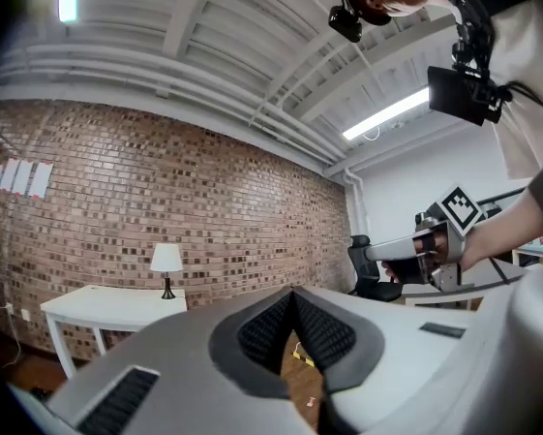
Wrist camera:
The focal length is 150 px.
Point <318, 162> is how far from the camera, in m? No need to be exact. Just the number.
2.5

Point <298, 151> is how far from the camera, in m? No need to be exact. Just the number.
2.2

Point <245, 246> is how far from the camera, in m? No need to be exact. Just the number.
1.4

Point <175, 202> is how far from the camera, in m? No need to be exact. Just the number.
1.1

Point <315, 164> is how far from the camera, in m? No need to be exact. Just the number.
2.4

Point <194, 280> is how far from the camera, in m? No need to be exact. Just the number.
1.1

